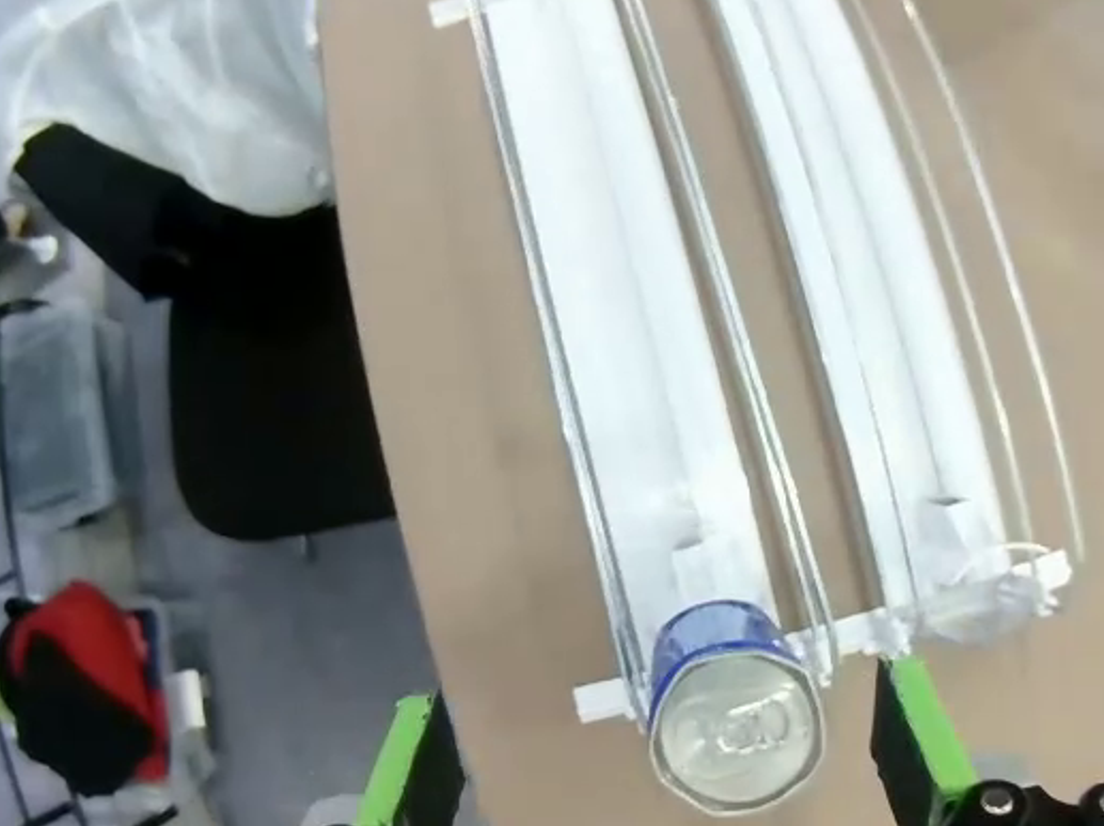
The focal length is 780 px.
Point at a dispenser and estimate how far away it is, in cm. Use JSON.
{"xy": [652, 421], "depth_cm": 34.9}
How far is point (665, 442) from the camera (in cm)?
34.8
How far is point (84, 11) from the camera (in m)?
0.52
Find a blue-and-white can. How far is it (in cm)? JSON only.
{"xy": [737, 726], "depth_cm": 21.1}
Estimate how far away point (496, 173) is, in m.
0.36
